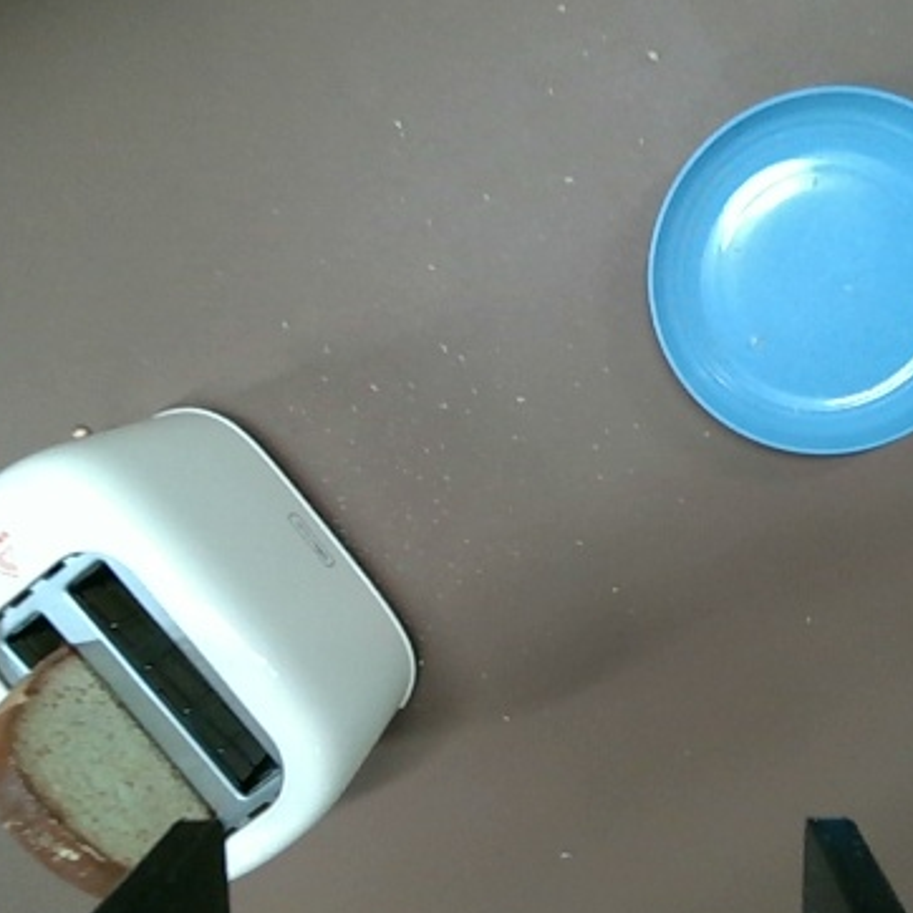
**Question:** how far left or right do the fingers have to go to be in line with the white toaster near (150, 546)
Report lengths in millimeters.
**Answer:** left by 186 millimeters

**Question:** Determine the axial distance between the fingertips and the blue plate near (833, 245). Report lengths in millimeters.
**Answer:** 395 millimeters

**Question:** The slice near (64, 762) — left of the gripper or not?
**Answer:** yep

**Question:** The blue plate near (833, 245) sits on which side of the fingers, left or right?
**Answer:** right

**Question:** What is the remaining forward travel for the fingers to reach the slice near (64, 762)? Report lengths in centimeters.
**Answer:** 23.9 centimeters

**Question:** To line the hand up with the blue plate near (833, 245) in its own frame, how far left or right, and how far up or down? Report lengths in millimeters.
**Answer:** right by 150 millimeters; up by 153 millimeters

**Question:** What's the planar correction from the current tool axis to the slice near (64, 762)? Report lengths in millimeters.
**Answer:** left by 208 millimeters; down by 83 millimeters

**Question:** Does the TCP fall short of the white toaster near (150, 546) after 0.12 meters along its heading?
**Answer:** yep

